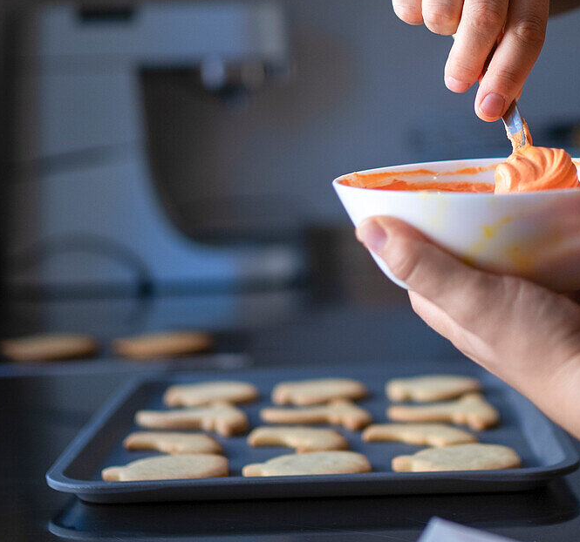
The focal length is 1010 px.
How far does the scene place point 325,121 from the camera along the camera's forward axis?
211 centimetres

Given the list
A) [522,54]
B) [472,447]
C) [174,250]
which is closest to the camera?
[522,54]

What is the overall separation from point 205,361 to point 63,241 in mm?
657

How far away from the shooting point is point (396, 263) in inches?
22.1

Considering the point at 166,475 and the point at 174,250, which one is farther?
the point at 174,250

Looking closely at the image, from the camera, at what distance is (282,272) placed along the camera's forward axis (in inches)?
72.6

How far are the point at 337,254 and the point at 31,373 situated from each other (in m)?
0.94

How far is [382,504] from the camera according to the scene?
0.77 meters

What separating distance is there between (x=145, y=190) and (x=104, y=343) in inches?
18.0

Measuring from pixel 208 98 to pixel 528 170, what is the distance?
1.51m

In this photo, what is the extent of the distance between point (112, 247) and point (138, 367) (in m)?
0.60

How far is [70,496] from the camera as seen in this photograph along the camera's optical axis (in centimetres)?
82

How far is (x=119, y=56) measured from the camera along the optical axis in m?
1.86

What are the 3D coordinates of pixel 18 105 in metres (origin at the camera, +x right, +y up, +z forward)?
(-0.50, 0.31, 1.88)

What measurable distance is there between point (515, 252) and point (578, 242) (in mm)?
41

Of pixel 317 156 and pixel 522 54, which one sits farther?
pixel 317 156

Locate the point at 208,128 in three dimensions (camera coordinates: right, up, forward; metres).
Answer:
(-0.17, 0.30, 2.11)

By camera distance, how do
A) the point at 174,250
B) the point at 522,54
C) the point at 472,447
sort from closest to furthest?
the point at 522,54 → the point at 472,447 → the point at 174,250

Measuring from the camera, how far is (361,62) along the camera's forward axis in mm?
2084

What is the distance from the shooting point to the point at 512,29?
2.31 ft

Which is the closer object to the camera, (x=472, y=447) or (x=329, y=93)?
(x=472, y=447)

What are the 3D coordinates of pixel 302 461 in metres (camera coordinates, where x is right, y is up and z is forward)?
(0.01, -0.15, 0.83)

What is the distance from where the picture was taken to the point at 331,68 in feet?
6.86
